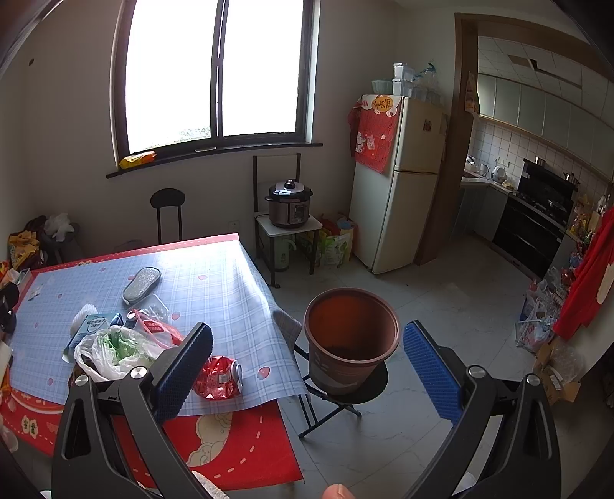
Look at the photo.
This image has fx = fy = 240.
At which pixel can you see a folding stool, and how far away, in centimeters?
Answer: (372, 387), 68 centimeters
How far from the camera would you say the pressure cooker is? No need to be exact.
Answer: Approx. 142 centimeters
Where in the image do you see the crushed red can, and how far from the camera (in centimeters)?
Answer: (219, 378), 37 centimeters
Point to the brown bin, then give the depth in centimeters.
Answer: (351, 338), 73 centimeters
